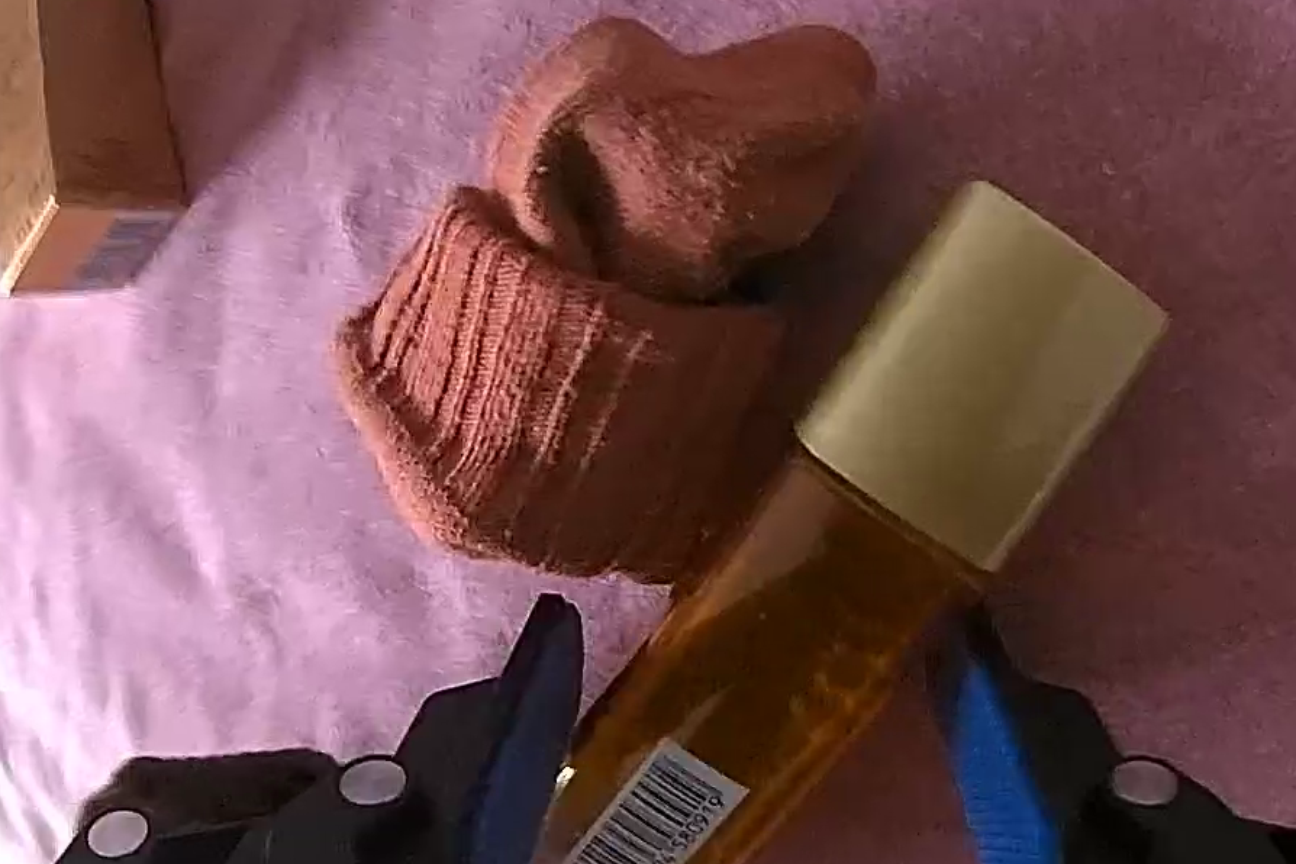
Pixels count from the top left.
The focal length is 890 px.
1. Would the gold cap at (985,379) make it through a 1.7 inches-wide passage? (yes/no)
Yes
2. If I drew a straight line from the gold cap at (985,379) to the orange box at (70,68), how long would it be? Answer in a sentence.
It comes to 7.4 inches.
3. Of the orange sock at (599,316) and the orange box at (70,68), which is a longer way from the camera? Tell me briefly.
the orange box
